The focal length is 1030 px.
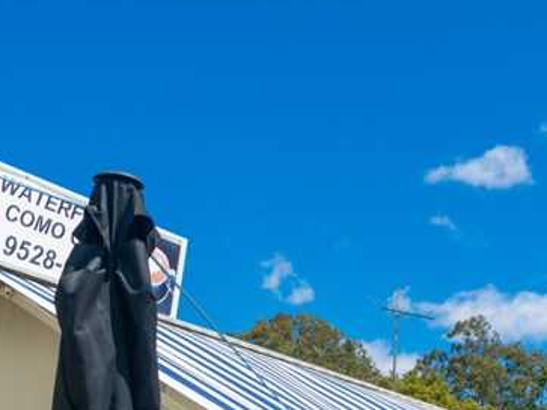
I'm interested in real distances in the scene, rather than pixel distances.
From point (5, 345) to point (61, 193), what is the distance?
211cm

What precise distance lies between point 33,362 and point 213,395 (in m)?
3.09

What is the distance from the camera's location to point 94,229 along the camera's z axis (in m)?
4.18

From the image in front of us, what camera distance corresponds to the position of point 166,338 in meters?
8.51

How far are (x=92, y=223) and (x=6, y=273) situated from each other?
13.3 ft

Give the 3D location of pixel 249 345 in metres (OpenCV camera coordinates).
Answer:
(-0.24, 1.40, 10.19)

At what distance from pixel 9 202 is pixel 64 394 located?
638 centimetres

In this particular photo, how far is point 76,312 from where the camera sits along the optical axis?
3.86 metres

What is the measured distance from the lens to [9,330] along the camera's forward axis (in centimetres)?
881

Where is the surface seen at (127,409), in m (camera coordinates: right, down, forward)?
(-0.54, 0.76, 3.84)

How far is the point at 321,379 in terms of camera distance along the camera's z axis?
11.1m

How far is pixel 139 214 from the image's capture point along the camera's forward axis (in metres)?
4.15

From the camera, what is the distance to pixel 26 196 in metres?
10.1

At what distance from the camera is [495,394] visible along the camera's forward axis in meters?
52.6

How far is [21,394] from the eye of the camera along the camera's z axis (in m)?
8.74

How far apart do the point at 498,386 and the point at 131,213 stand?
51.0 m

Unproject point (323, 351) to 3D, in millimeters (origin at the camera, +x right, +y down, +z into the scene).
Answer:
(2407, 7153, 49744)

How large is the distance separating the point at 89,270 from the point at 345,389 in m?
7.38
